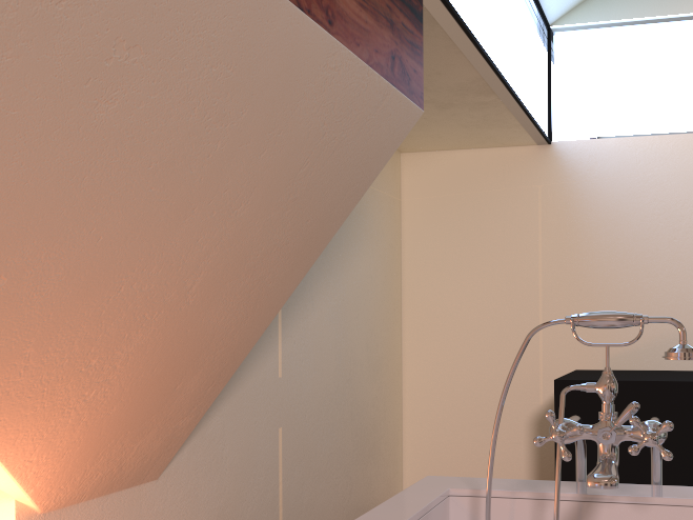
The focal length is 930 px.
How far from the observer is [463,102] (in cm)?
391

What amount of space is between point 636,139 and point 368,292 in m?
1.56

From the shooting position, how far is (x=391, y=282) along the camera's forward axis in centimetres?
482

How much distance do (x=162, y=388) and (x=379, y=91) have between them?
2.89 feet

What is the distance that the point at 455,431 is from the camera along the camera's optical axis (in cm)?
484

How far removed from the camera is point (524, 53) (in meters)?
4.33

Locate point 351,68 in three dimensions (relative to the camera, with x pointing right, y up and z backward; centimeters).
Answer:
(1, 40, -200)

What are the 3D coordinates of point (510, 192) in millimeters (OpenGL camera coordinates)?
(853, 352, -4823)

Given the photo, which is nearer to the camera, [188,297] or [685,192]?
[188,297]

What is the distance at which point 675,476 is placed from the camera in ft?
11.2

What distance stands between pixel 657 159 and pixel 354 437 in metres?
2.03

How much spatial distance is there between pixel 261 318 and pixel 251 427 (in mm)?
870

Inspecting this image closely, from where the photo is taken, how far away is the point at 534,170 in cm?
479

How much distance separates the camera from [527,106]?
4381 mm

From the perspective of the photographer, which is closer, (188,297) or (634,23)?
(188,297)

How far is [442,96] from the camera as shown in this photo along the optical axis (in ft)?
12.5

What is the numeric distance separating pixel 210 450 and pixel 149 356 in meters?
0.94

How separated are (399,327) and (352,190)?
257 cm

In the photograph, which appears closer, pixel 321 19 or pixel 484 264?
pixel 321 19

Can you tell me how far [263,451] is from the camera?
3332 mm

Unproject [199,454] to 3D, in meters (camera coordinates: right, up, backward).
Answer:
(-0.46, -0.60, -2.90)

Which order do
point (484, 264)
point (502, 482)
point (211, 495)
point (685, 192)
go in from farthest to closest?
1. point (484, 264)
2. point (685, 192)
3. point (211, 495)
4. point (502, 482)

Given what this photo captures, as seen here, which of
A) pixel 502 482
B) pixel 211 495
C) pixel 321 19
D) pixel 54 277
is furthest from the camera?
pixel 211 495
